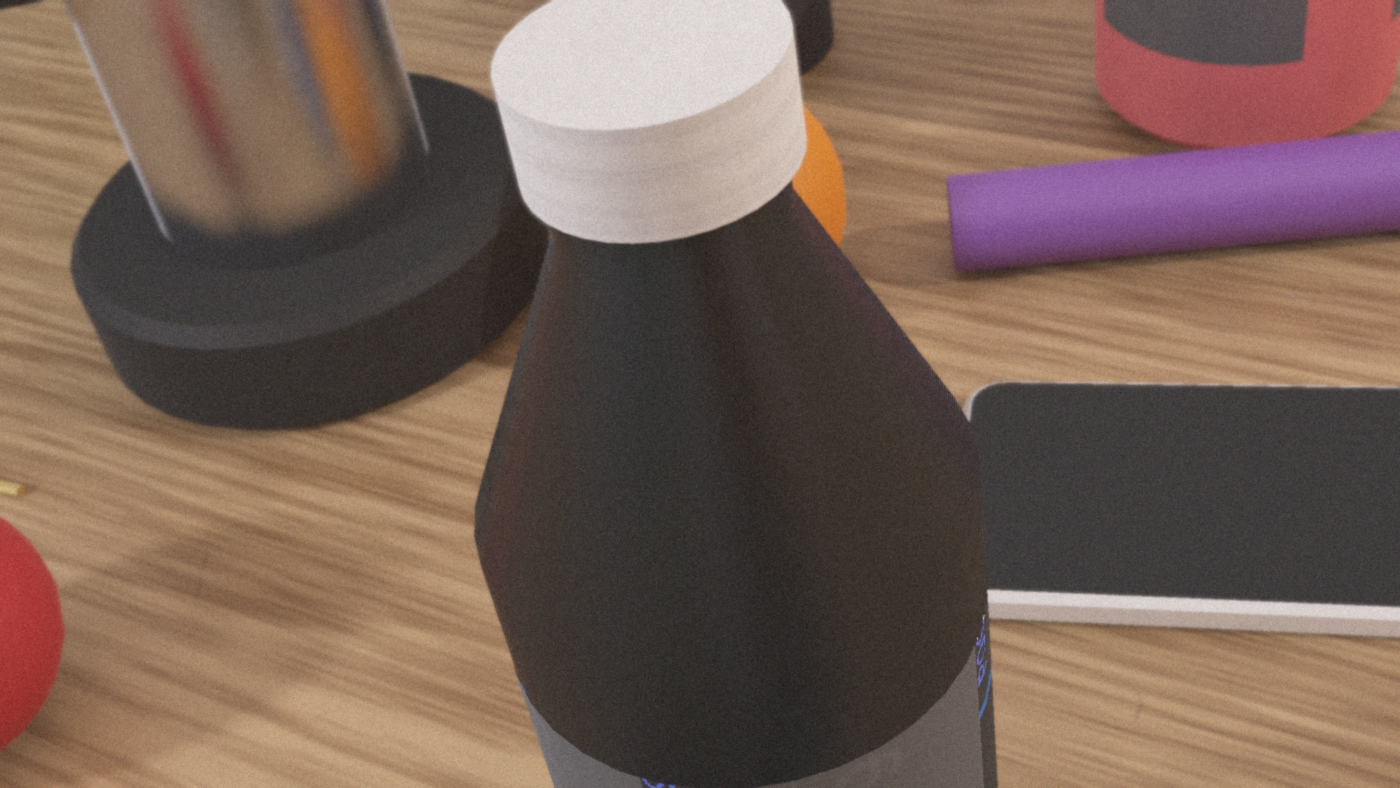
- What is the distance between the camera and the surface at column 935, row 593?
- Approximately 19.2 centimeters.
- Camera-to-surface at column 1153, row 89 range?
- Approximately 46.9 centimeters.
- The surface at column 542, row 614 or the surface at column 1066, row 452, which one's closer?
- The surface at column 542, row 614.
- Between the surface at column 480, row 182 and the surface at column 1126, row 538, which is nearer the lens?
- The surface at column 1126, row 538.
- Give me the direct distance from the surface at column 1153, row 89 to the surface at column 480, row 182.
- Approximately 18.4 centimeters.
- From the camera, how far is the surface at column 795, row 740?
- Approximately 19.3 centimeters.
